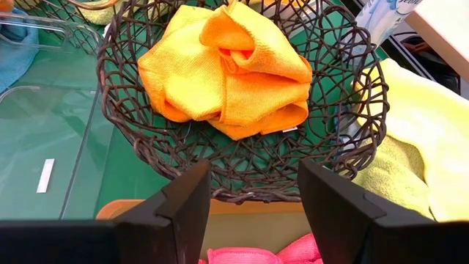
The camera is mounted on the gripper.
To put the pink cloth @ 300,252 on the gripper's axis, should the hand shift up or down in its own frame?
down
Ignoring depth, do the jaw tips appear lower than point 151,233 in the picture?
no
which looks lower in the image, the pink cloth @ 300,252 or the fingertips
the pink cloth @ 300,252
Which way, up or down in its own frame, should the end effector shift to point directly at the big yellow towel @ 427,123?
down
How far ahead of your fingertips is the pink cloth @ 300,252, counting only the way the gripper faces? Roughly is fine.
0.11 m
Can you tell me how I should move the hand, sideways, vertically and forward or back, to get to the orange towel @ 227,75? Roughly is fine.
0.02 m to the left; 0.02 m up; 0.17 m forward
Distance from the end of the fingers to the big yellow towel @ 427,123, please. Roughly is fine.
0.35 m
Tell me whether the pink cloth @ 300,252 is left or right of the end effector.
right
